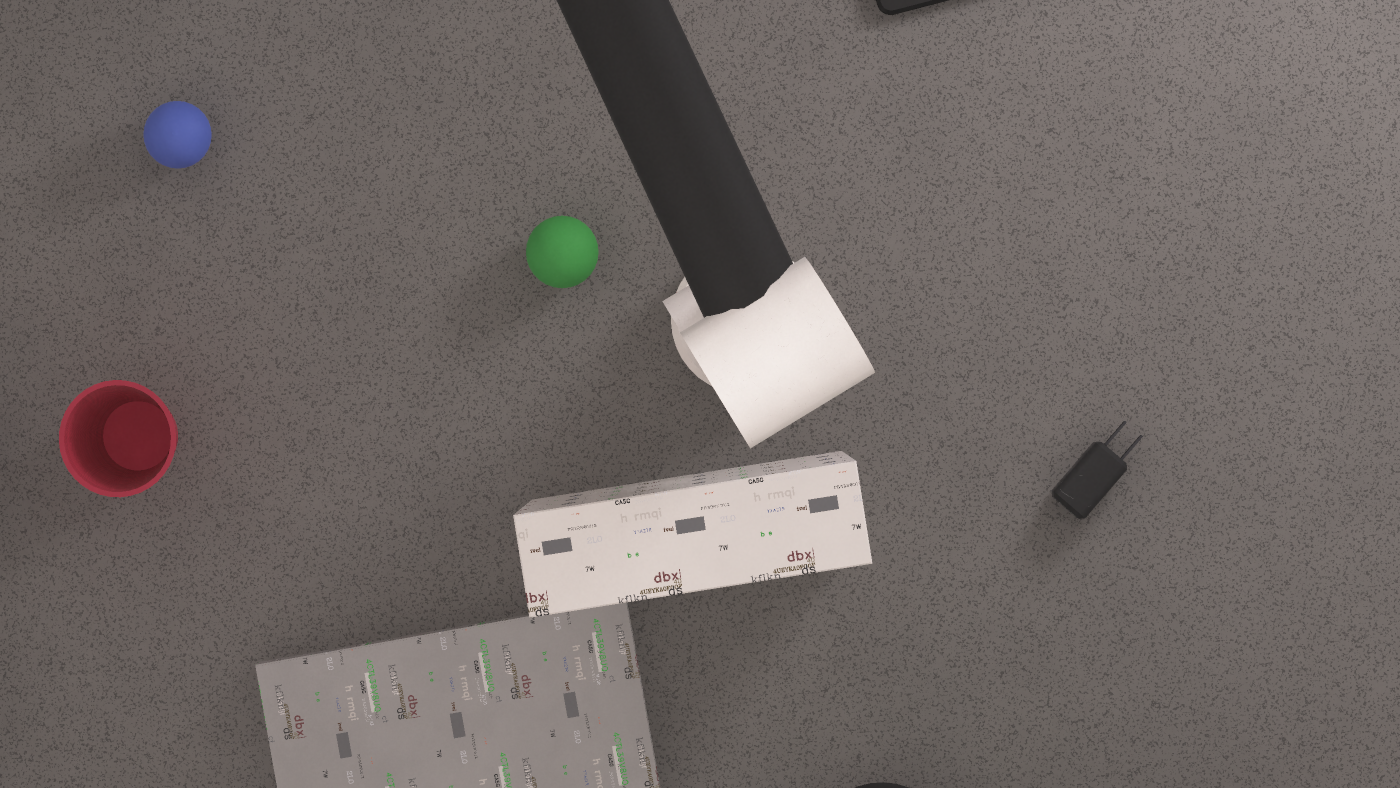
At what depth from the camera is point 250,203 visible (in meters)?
2.784

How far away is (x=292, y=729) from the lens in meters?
2.760

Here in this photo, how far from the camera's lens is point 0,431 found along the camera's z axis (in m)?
2.786

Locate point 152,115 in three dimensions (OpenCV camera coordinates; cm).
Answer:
(-32.1, -16.3, 275.4)

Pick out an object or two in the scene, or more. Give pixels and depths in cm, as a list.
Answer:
- ball (562, 251): 274.1 cm

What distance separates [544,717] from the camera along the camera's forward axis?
2.759 meters

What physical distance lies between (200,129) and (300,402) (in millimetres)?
173

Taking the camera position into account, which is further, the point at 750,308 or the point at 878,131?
the point at 878,131

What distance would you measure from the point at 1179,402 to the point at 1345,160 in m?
0.174

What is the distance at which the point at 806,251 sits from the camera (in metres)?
2.784

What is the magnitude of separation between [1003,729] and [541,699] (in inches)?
10.84

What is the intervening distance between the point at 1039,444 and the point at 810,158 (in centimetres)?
21.7

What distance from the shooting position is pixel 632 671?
2.759 metres

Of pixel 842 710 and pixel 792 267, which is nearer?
pixel 792 267

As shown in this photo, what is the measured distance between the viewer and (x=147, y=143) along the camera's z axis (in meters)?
2.755

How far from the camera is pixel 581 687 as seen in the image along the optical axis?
2759 millimetres

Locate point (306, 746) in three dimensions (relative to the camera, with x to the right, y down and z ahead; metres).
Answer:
(-0.231, 0.207, 2.760)

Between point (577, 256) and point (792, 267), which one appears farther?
point (577, 256)
